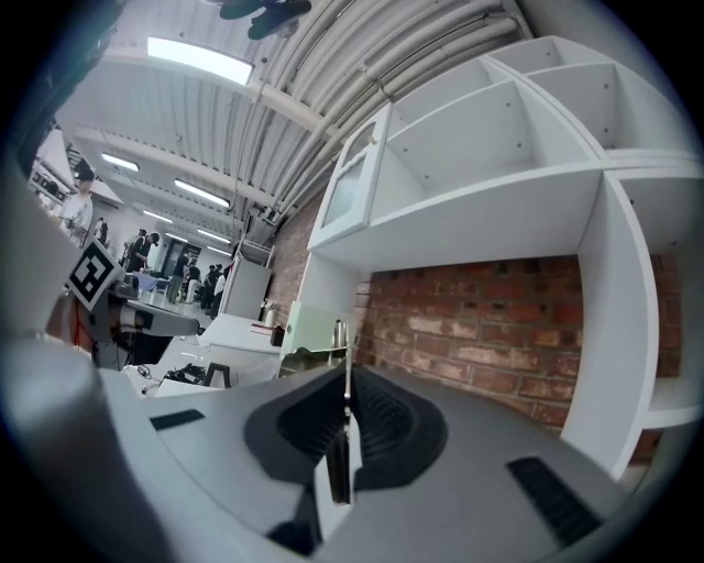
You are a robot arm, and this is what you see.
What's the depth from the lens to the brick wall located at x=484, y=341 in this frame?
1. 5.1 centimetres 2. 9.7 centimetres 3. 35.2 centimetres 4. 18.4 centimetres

3

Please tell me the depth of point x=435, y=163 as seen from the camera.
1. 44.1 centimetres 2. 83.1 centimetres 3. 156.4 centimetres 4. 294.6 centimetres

1

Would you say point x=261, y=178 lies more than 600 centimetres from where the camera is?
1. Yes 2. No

2

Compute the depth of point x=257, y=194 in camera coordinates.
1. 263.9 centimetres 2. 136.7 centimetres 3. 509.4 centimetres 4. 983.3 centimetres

1

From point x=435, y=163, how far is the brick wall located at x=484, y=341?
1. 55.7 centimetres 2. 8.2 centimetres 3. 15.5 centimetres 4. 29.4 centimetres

1

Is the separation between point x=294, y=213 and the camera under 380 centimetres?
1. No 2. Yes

2

